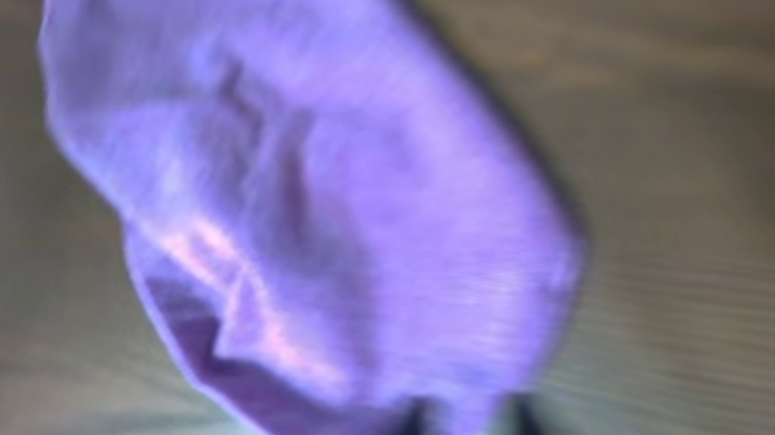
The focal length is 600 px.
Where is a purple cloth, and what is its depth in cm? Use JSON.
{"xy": [355, 252], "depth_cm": 26.9}
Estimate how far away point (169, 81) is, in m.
0.30
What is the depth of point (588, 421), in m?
0.25
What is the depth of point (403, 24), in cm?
27.2
